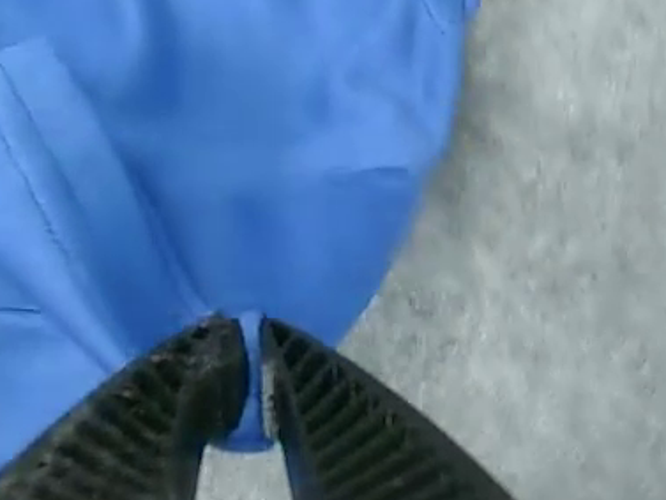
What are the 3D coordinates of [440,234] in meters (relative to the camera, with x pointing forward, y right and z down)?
(0.276, 0.037, -0.006)

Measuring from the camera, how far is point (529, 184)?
0.909 feet

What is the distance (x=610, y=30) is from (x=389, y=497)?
0.225 meters

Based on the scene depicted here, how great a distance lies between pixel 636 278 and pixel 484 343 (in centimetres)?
5.8

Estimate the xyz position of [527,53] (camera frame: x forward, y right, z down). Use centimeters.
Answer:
(27.2, 6.6, -6.7)

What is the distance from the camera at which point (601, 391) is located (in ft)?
0.940

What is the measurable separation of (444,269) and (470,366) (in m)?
0.035

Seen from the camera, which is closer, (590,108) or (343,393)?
(343,393)

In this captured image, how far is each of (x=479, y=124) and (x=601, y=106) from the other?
4.3 centimetres

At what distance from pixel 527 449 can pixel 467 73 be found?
0.133m

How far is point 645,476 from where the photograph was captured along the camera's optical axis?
0.291m

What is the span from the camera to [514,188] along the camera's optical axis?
0.908 feet

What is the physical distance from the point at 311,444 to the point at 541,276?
19.3 cm

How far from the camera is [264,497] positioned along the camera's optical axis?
0.930 ft

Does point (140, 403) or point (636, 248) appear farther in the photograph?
point (636, 248)

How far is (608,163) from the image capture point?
0.279 m

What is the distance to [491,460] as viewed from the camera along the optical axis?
0.939ft

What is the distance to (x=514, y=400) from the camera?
284mm

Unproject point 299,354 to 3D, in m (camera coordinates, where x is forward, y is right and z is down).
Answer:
(0.126, -0.005, 0.016)

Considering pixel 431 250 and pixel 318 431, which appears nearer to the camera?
pixel 318 431

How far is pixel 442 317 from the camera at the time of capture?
279 millimetres
